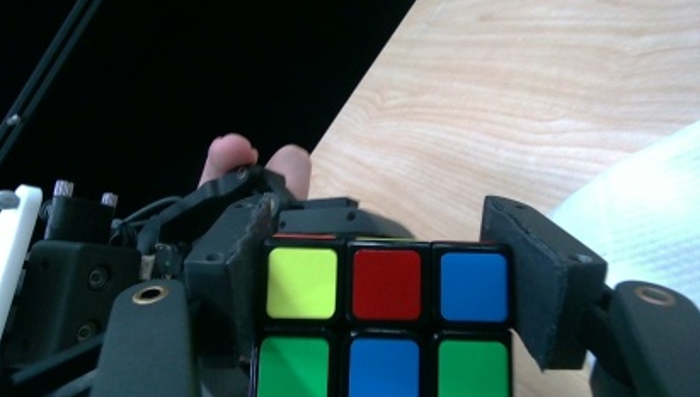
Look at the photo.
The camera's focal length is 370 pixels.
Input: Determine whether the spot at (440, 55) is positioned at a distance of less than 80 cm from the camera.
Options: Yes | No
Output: Yes
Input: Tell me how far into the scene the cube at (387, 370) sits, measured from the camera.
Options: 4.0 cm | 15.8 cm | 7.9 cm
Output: 7.9 cm
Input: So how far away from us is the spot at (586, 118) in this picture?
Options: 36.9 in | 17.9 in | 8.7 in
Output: 8.7 in
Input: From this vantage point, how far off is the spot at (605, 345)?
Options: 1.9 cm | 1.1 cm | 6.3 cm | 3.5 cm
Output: 6.3 cm
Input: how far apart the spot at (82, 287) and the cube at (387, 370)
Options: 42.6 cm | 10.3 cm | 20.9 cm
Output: 10.3 cm
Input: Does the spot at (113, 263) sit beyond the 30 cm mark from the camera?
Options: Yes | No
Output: No
